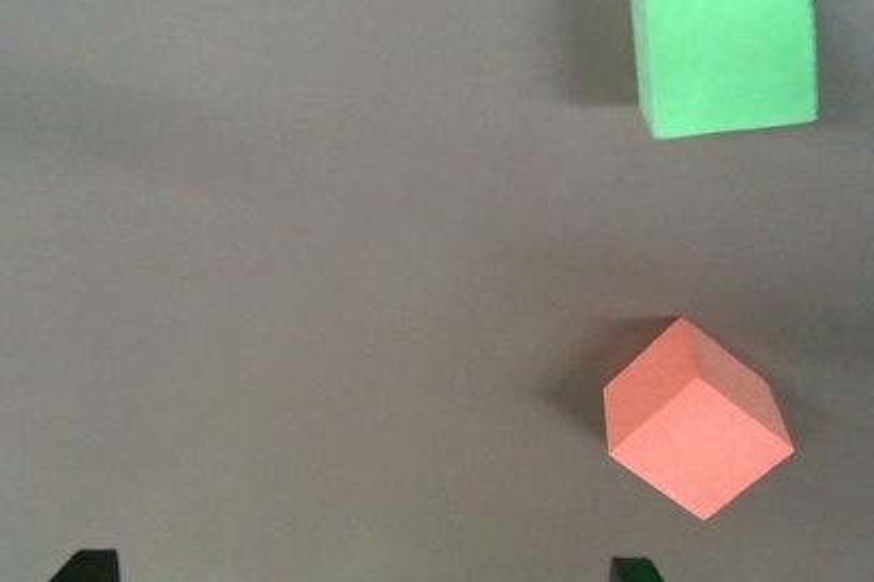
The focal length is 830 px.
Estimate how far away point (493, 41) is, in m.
0.378
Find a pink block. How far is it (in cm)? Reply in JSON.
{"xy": [695, 420], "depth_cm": 38.4}
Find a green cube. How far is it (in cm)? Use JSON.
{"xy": [722, 24], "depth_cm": 30.5}
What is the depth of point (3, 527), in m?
0.569
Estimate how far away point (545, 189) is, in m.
0.405
